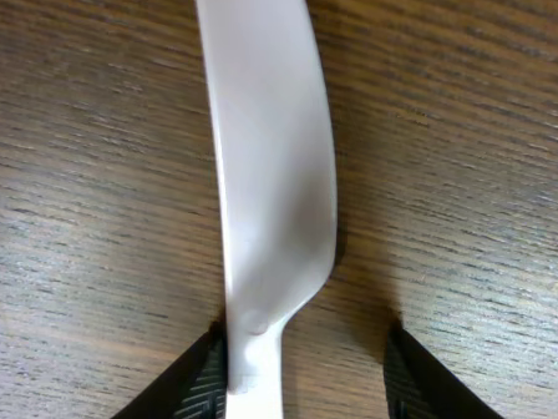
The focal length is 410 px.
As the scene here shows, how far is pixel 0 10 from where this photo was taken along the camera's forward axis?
2.78 inches

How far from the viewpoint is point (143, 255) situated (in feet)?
0.294

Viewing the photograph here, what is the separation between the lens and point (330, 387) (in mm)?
103

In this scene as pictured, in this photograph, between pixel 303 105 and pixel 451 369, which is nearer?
pixel 303 105

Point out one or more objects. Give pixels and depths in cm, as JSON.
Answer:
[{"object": "knife", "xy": [270, 170], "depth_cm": 7.7}]

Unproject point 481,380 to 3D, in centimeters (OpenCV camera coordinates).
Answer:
(5.2, 4.4, 9.9)

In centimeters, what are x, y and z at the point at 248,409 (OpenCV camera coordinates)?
(-0.8, 5.1, 10.4)

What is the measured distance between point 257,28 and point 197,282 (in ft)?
0.178

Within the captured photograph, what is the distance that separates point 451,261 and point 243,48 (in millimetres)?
60

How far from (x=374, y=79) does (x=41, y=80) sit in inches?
2.34

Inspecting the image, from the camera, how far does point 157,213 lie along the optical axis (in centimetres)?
8.5

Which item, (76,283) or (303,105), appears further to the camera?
(76,283)

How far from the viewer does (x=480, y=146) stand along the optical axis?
7.4 cm

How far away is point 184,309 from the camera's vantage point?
0.095 metres

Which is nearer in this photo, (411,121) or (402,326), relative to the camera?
(411,121)

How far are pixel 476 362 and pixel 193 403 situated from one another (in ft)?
0.225

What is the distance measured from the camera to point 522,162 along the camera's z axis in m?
0.075

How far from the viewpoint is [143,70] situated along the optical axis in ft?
0.239
